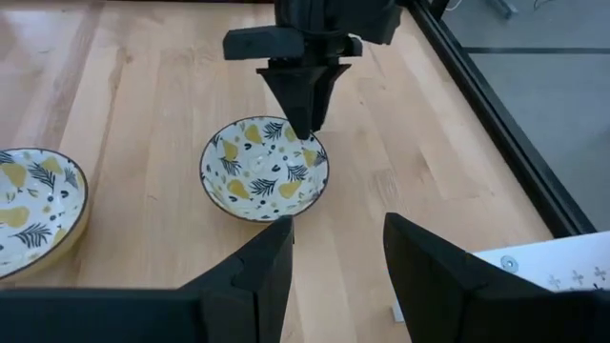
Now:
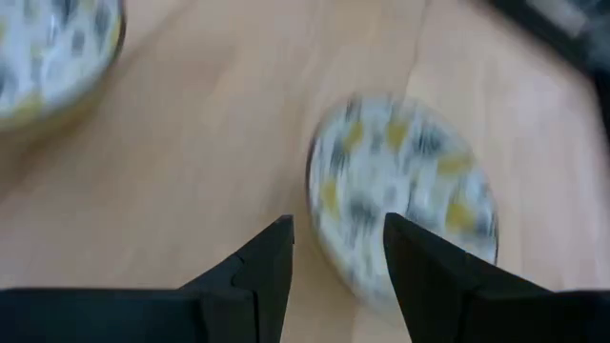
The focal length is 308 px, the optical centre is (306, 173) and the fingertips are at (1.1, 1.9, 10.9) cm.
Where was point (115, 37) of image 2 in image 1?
[83, 183]
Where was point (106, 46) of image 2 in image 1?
[81, 190]
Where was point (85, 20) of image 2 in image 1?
[62, 183]
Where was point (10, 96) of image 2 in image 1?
[51, 240]
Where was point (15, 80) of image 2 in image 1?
[48, 231]
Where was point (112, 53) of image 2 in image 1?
[85, 191]
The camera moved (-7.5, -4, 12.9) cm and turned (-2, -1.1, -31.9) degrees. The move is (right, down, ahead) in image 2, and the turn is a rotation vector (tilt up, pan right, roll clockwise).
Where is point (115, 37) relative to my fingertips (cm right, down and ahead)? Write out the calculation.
In image 1: (83, 183)
Lens distortion: small
With the camera's turn undone = (83, 183) rotated by (2, 1.1, 31.9) degrees = (121, 56)
Parallax in y = 56 − 37 = 19 px
Pixels from centre = 56 − 173 = -117 px
Depth = (focal length × move down − pixels from centre × move ahead) / parallax = (308 × (-4) − (-117) × 12.9) / 19 = (-1232 − (-1509.3)) / 19 = 277.3 / 19 = 14.6 cm
Right of the camera = (x − centre x) × depth / focal length = (115 − 306) × 14.6 / 308 = -9.1 cm
Down from the camera = (y − centre y) × depth / focal length = (37 − 173) × 14.6 / 308 = -6.4 cm
Offset = (right, down, depth) − fingertips = (-9.1, -6.4, 14.6) − (1.1, 1.9, 10.9) = (-10.2, -8.3, 3.7) cm
Is that point where the fingertips would close? no
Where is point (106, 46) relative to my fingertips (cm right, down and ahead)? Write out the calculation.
In image 1: (81, 190)
Lens distortion: small
With the camera's turn undone = (81, 190) rotated by (2, 1.1, 31.9) degrees = (116, 61)
Parallax in y = 61 − 46 = 15 px
Pixels from centre = 61 − 173 = -112 px
Depth = (focal length × move down − pixels from centre × move ahead) / parallax = (308 × (-4) − (-112) × 12.9) / 15 = (-1232 − (-1444.8)) / 15 = 212.8 / 15 = 14.2 cm
Right of the camera ≈ -9.3 cm
Down from the camera ≈ -6.0 cm
Offset = (right, down, depth) − fingertips = (-9.3, -6.0, 14.2) − (1.1, 1.9, 10.9) = (-10.4, -7.9, 3.3) cm
Is that point where the fingertips would close? no
